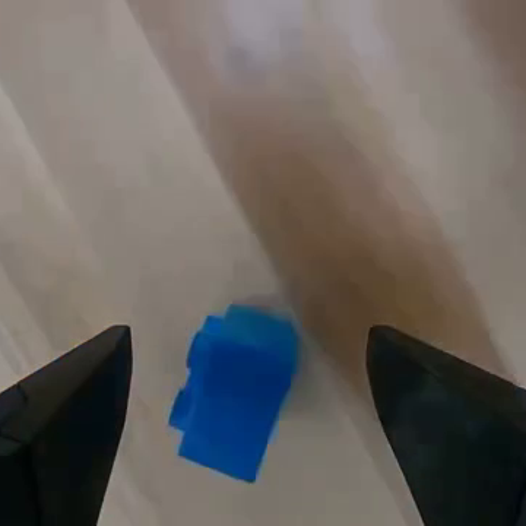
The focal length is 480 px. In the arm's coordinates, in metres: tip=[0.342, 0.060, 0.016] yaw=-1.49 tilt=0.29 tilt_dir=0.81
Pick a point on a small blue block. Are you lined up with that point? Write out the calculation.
Small blue block: pixel (238, 390)
Spot straight below the gripper: (257, 345)
Offset right in the image ≈ -0.004 m
Offset up in the image ≈ -0.012 m
Image right, in the arm's axes = (cos(yaw), sin(yaw)) = (cos(-1.49), sin(-1.49)) = (0.081, -0.997)
Image up, in the arm's axes = (-sin(yaw), cos(yaw)) = (0.997, 0.081)
Move = offset right × image right + offset up × image up = -0.004 × (0.081, -0.997) + (-0.012) × (0.997, 0.081) = (-0.012, 0.003) m
New position = tip + move = (0.342, 0.060) + (-0.012, 0.003) = (0.330, 0.063) m
Distance to move = √((-0.012)² + 0.003²) = 0.012 m
Lined up (within 0.02 m)? 0.012 < 0.02, so yes
